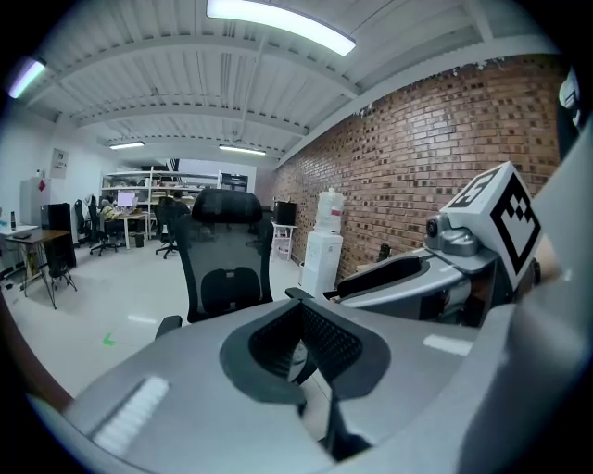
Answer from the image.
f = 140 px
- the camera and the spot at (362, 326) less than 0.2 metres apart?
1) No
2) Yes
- 2)
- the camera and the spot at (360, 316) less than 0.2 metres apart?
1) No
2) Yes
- 2)
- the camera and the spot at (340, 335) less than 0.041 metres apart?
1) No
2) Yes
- 1)
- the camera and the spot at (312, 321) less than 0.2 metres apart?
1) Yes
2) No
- 1)
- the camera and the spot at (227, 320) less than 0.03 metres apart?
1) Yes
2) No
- 2)
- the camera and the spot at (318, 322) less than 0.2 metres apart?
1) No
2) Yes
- 2)
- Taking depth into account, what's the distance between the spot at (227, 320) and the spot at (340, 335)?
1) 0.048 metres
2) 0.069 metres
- 2)
